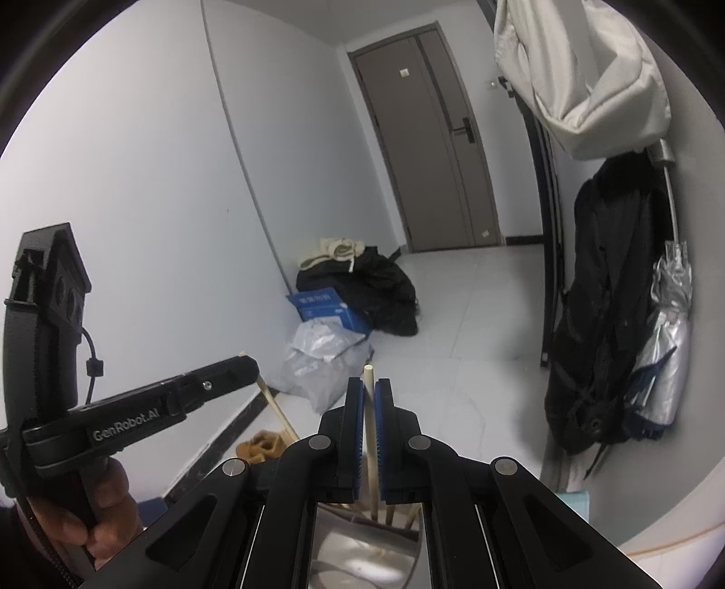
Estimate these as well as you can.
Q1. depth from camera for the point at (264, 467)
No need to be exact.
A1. 7 cm.

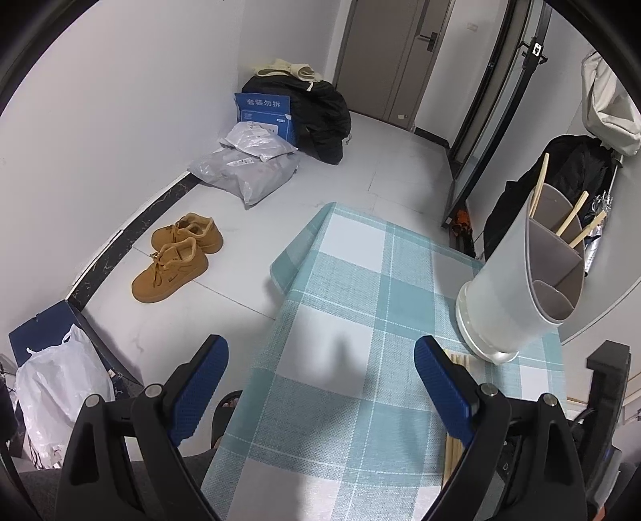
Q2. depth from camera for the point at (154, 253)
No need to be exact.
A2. 63 cm.

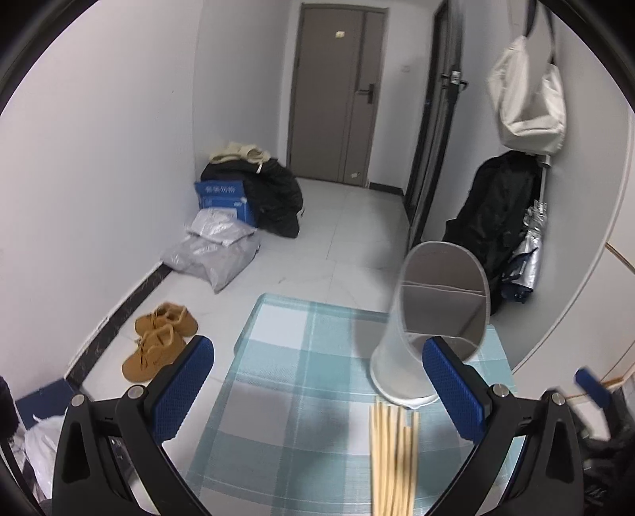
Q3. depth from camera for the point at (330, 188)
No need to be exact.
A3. 226 cm.

